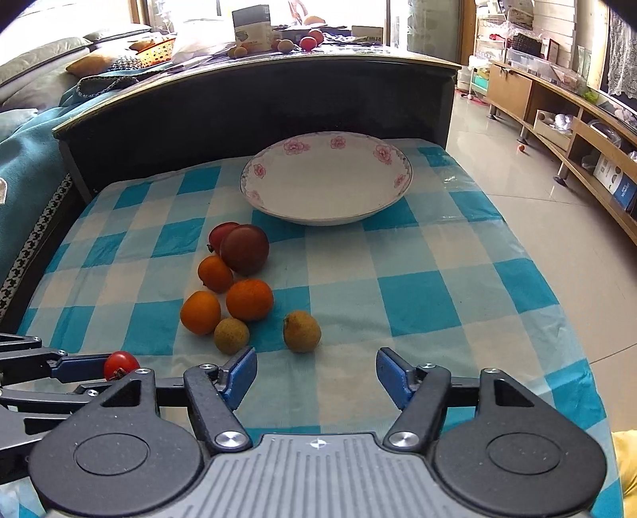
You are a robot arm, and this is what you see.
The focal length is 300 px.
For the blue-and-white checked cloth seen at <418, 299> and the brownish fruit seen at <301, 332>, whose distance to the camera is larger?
blue-and-white checked cloth
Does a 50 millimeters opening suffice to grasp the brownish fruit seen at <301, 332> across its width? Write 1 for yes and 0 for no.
1
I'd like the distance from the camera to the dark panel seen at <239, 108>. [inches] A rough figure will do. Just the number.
13
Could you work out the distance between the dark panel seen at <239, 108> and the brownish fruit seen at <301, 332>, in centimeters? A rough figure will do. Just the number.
31
